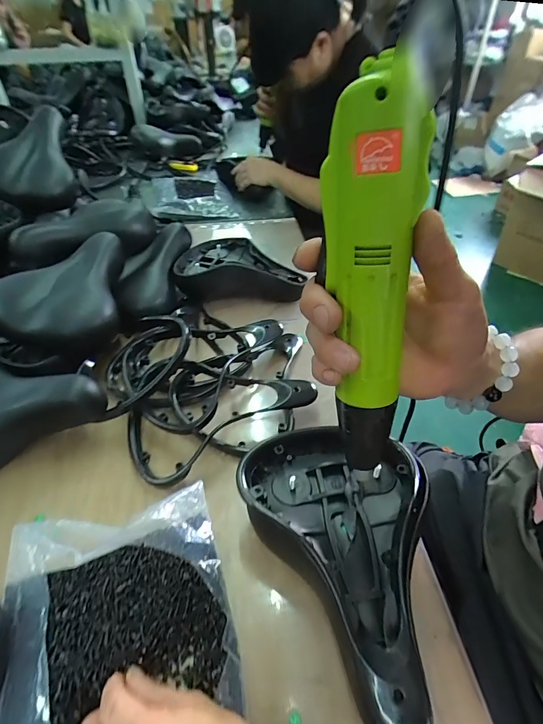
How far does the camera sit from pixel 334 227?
205mm

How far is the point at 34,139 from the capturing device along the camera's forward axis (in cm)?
72.2

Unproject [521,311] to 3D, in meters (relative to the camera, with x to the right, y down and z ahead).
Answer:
(1.407, -0.285, 2.116)

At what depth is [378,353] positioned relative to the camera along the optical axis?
0.219 m

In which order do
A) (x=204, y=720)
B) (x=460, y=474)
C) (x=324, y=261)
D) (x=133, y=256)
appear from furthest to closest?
(x=133, y=256) > (x=460, y=474) > (x=204, y=720) > (x=324, y=261)

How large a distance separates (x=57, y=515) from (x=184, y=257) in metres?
0.487

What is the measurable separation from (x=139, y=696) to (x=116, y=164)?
1413 mm

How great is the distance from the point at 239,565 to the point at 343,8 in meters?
1.196

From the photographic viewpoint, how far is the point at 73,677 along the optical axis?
29.7 cm

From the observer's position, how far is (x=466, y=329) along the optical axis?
224 mm

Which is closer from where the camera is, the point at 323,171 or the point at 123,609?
the point at 323,171

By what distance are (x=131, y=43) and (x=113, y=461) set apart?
1.518 metres

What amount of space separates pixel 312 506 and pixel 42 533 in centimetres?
26.3

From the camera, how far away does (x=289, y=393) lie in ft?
1.598

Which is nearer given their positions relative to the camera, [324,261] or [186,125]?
[324,261]

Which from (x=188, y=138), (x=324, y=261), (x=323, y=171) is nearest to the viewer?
(x=323, y=171)

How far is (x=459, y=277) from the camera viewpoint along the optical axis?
0.207 m

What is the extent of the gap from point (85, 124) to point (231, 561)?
184.4 cm

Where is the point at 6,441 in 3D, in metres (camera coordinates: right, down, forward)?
(-0.294, 0.087, 0.417)

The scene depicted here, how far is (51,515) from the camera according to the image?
1.384 feet

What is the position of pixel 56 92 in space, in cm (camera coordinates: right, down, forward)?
(-113.7, -142.9, 199.4)

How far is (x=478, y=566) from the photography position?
17.55 inches

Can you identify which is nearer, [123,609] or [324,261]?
[324,261]
